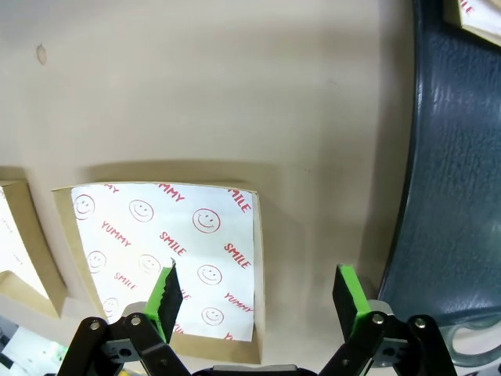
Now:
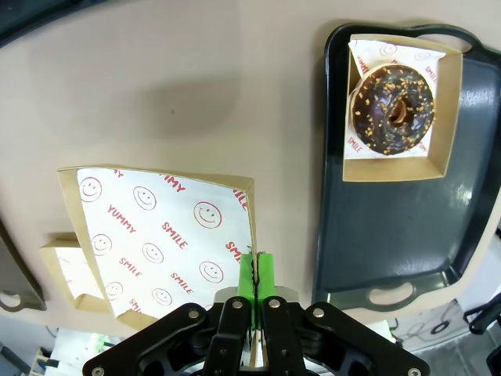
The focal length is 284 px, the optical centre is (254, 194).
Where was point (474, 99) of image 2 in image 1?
out of view
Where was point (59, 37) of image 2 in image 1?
out of view
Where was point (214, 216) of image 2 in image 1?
moved
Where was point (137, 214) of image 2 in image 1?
moved
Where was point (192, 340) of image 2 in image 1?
on the gripper
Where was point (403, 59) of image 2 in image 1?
out of view
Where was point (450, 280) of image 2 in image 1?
out of view
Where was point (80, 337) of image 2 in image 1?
[41, 337]
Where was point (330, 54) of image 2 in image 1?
out of view
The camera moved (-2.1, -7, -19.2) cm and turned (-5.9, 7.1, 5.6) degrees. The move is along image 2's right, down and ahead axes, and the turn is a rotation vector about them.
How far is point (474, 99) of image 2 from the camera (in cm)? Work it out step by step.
Same point in image 1: out of view, so can't triangulate
Depth ~ 26.3 cm
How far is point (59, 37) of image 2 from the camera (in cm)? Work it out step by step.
Same point in image 1: out of view, so can't triangulate
Depth ~ 21.4 cm
